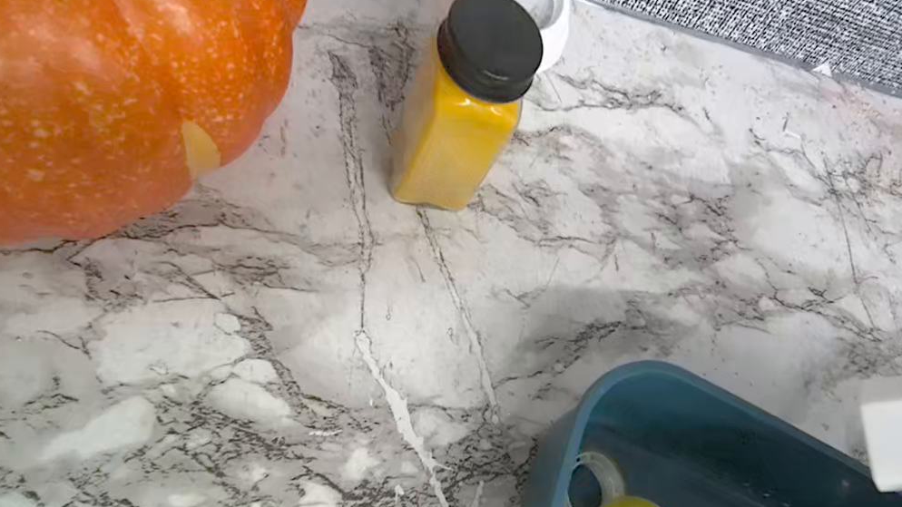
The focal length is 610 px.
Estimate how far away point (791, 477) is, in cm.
32.4
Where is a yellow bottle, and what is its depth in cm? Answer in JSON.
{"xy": [483, 53], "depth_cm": 23.7}
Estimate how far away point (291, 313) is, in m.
0.28
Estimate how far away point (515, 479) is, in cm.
30.4
